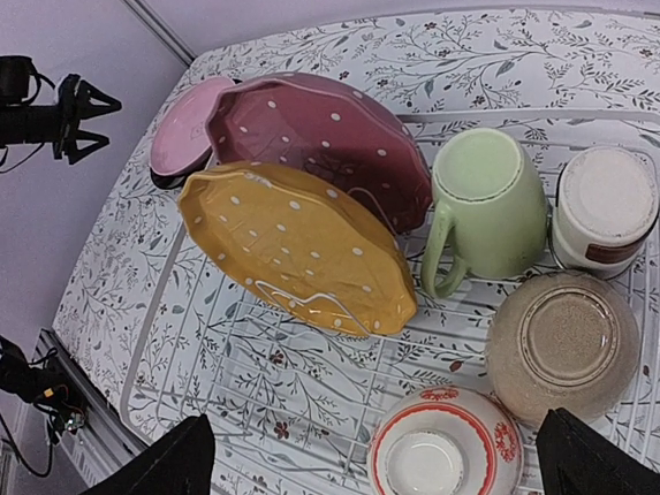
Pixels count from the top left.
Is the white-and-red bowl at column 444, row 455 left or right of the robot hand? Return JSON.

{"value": "right"}

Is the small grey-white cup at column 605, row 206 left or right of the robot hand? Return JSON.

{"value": "right"}

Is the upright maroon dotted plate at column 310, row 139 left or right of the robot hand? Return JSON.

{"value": "left"}

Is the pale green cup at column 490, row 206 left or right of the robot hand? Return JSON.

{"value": "right"}

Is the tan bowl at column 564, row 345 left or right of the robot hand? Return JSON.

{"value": "right"}

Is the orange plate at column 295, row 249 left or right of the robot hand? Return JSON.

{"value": "left"}

